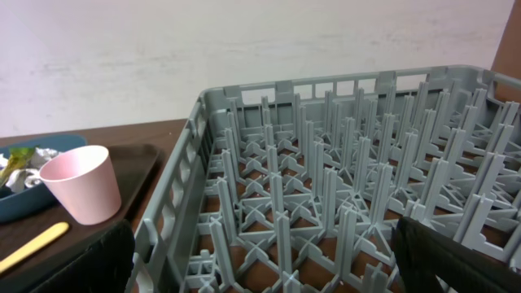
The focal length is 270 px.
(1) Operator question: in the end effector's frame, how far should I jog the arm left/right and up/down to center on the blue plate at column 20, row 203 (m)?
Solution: 0.313 m left, 0.141 m down
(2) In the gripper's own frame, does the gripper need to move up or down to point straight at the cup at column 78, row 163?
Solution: down
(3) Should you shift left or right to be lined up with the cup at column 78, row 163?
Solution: left
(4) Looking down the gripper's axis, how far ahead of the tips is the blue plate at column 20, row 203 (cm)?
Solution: 20.6 cm
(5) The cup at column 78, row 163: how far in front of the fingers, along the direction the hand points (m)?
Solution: 0.232 m
